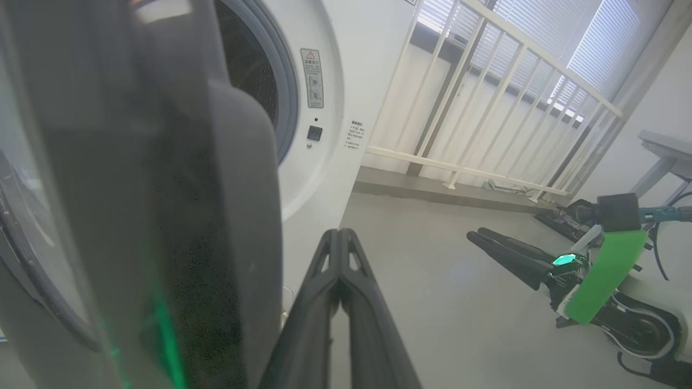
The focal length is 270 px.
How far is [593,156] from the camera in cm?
184.9

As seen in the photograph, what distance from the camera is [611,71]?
1.672 meters

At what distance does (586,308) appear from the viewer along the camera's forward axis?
7.96 inches

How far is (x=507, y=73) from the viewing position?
1224mm

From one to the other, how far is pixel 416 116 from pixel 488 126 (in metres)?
0.434

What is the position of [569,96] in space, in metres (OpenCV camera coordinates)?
(1.280, -0.505, 1.468)

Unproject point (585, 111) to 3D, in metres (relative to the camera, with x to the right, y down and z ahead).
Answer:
(1.486, -0.458, 1.586)

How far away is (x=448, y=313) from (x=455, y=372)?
19.0 cm

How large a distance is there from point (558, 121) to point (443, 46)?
100.4cm

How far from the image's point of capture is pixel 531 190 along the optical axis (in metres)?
1.826

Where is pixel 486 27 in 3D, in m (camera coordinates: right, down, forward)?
(0.575, -0.641, 1.057)

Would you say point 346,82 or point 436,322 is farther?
point 436,322

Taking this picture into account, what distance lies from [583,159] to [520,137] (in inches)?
29.34

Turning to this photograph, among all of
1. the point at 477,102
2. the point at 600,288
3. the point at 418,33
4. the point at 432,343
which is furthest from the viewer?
the point at 477,102

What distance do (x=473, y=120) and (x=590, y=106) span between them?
2.931 ft

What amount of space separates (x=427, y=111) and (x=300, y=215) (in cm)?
102.5

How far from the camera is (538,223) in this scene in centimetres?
172.2

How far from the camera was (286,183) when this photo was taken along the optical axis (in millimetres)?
446

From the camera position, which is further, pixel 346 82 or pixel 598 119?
pixel 598 119

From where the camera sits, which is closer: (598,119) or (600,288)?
(600,288)

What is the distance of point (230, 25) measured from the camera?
311mm

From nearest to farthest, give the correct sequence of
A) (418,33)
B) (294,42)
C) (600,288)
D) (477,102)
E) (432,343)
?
(600,288)
(294,42)
(432,343)
(418,33)
(477,102)

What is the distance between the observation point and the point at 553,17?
1342mm
